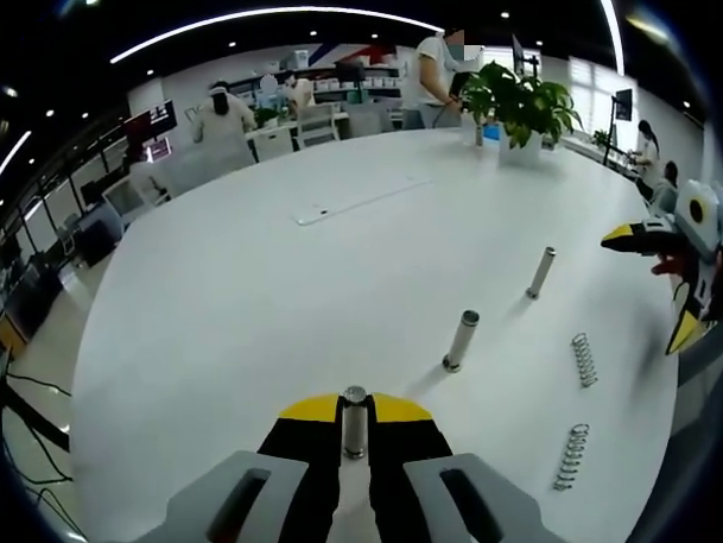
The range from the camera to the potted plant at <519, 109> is 48.6 centimeters.
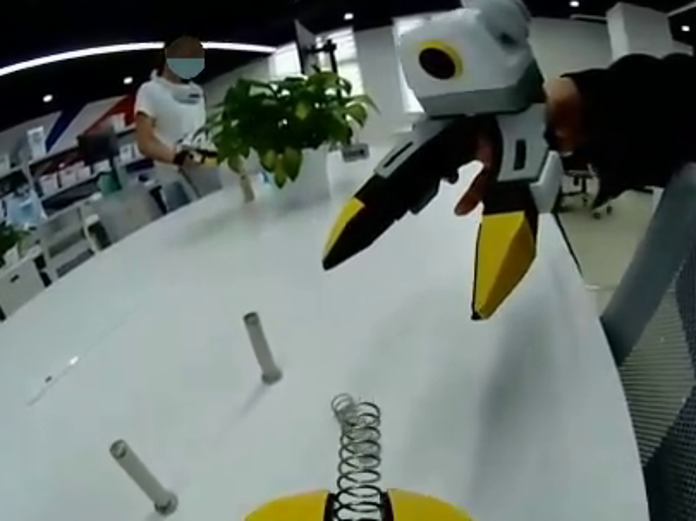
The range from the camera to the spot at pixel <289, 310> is 37.3 centimeters.
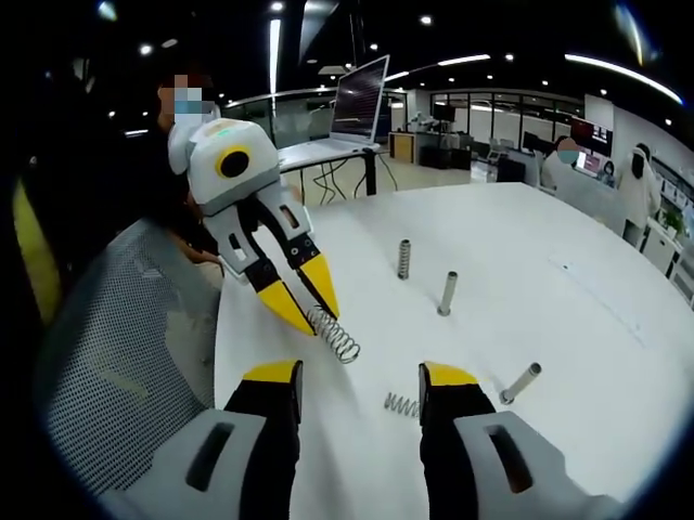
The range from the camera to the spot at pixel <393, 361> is 21.3 centimeters.
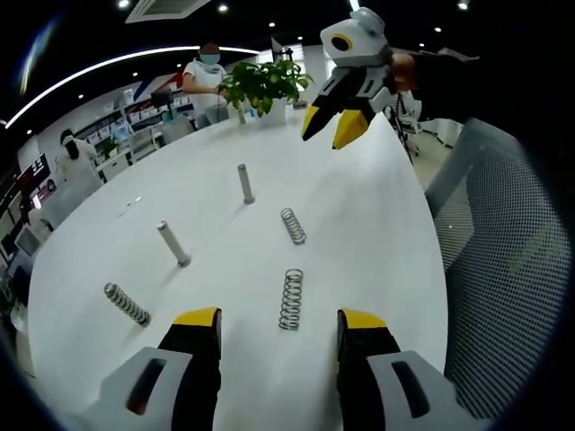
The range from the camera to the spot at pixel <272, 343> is 12.2 centimeters.
